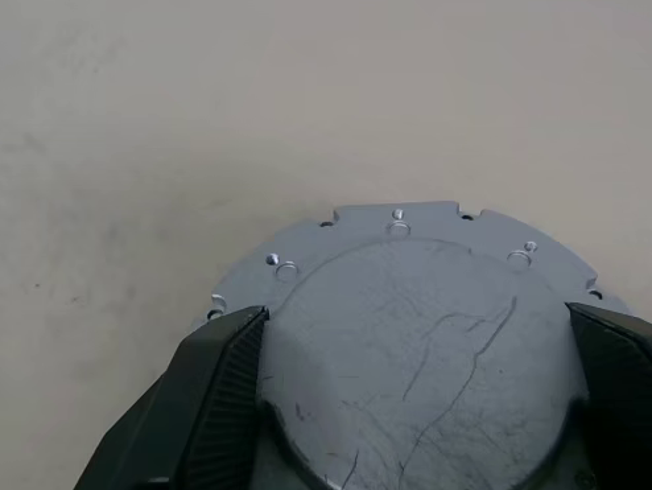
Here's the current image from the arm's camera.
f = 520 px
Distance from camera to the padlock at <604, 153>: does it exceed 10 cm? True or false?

I can't spot any padlock.

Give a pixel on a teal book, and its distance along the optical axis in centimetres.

I can't spot any teal book.

Give the pixel coordinates of the motor housing.

<412, 383>

Say the depth of the surface at <147, 267>. Round it.

16 cm

